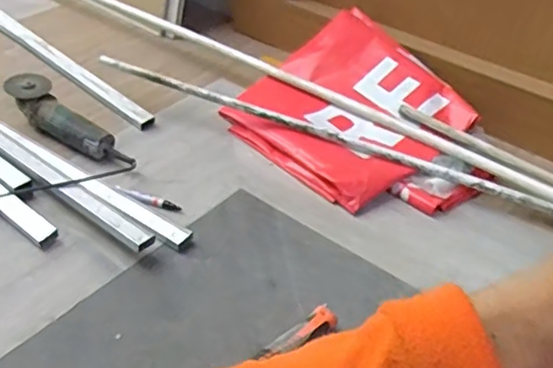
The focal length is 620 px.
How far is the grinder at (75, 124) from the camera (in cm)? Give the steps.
Edge pixels: (23, 72), (128, 164)
True size ≈ 28.5 cm
Size in the image = √((128 − 23)² + (164 − 72)²) = 140 px
Distance from the camera = focal length × true size / size in the image = 620 × 28.5 / 140 = 126.2 cm
